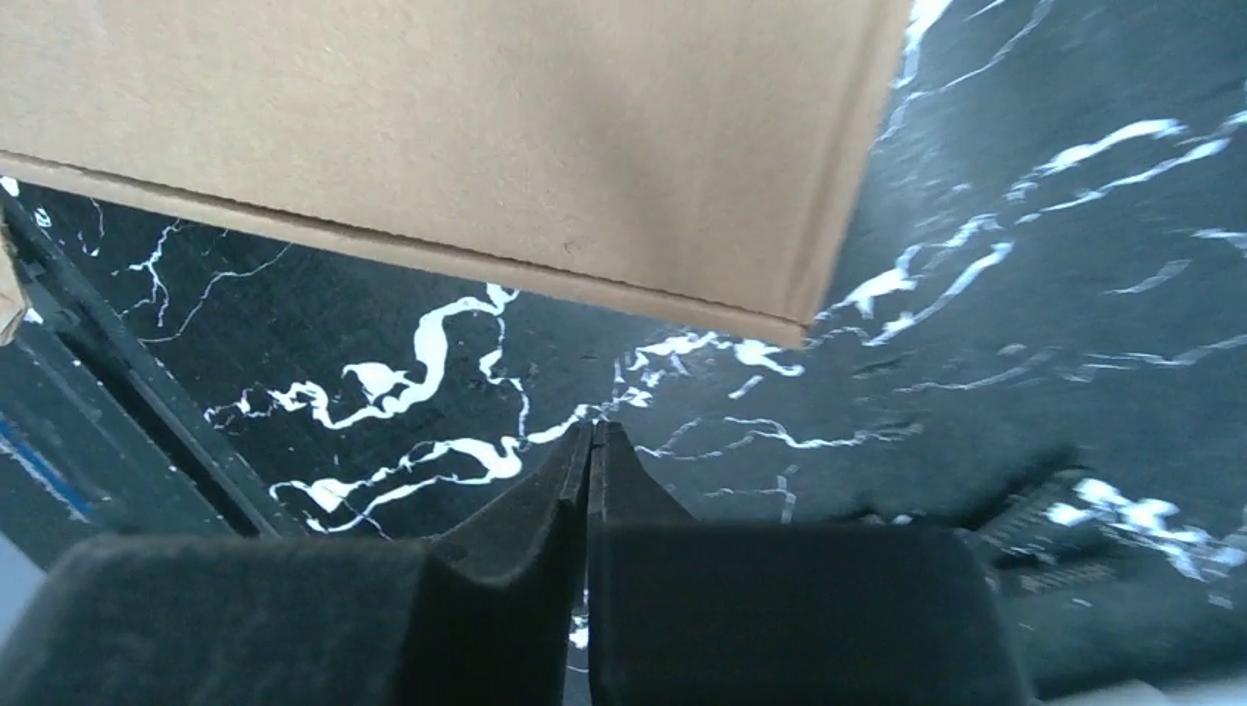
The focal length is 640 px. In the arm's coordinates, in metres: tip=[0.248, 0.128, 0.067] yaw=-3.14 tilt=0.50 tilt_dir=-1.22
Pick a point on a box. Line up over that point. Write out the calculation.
Box: at (590, 150)
Where the gripper would land: (629, 348)
Gap right in the image ≈ 0.003 m
Gap up in the image ≈ 0.064 m
Image right, in the arm's axes = (cos(yaw), sin(yaw)) = (cos(-3.14), sin(-3.14)) = (-1.000, -0.002)
Image up, in the arm's axes = (-sin(yaw), cos(yaw)) = (0.002, -1.000)
Move = gap right × image right + gap up × image up = 0.003 × (-1.000, -0.002) + 0.064 × (0.002, -1.000) = (-0.003, -0.064) m
New position = tip + move = (0.248, 0.128) + (-0.003, -0.064) = (0.245, 0.064) m
Length of the move = √((-0.003)² + (-0.064)²) = 0.064 m
Lined up before moving (within 0.02 m)? 0.064 ≥ 0.02, so no
